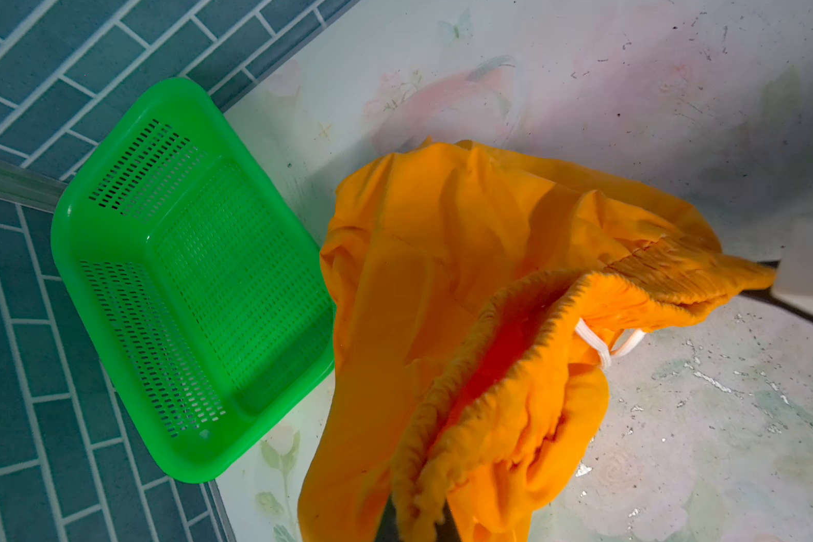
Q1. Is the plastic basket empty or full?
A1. Empty

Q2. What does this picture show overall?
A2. A gripper holds an orange garment with an elastic waistband and a white drawstring beside an empty green plastic basket, on a pale floral surface near blue tile-patterned areas.

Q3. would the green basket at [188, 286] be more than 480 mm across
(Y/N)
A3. N.

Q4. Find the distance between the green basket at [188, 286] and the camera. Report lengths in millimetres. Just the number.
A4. 479

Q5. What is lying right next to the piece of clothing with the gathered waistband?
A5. A green plastic basket is next to it.

